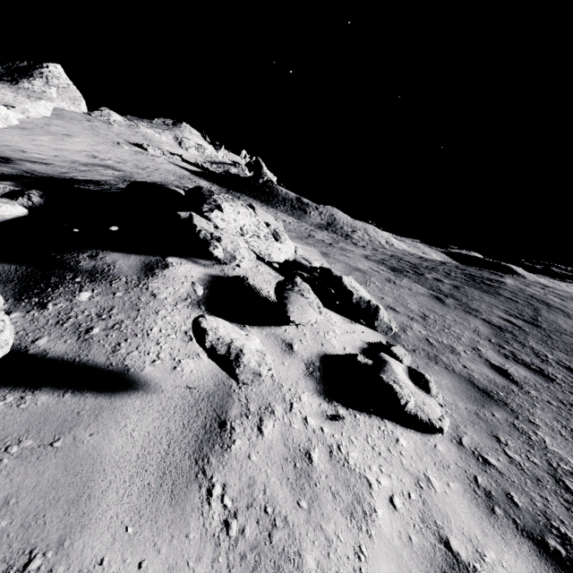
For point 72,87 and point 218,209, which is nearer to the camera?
point 218,209

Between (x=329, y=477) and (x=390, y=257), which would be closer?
(x=329, y=477)

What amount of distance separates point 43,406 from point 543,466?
462 cm

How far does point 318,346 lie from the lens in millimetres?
3625

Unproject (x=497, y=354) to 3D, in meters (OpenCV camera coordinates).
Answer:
(4.13, 1.34, 5.62)

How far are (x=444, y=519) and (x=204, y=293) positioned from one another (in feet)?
10.5

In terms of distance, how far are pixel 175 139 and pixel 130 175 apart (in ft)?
104

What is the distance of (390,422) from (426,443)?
386mm

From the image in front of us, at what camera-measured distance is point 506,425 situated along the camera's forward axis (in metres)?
3.55

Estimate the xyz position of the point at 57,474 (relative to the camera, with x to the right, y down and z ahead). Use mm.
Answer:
(-1251, 1030, 1566)

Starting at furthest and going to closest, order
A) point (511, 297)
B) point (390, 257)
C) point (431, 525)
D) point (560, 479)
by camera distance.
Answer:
point (390, 257)
point (511, 297)
point (560, 479)
point (431, 525)

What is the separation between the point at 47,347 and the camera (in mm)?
2277

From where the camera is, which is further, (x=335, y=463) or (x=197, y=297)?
(x=197, y=297)

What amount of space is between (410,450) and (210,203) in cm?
355

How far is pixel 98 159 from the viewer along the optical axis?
23.2 meters

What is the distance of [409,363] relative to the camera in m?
4.18

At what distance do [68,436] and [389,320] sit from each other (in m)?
4.80

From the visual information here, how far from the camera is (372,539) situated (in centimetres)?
187

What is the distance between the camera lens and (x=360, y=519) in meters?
1.95

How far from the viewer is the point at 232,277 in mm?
4352

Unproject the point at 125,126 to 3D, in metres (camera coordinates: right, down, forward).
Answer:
(-23.72, -23.59, 42.28)

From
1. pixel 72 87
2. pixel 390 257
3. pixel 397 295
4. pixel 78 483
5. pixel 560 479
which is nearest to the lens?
pixel 78 483

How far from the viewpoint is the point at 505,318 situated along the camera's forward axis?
27.5 ft
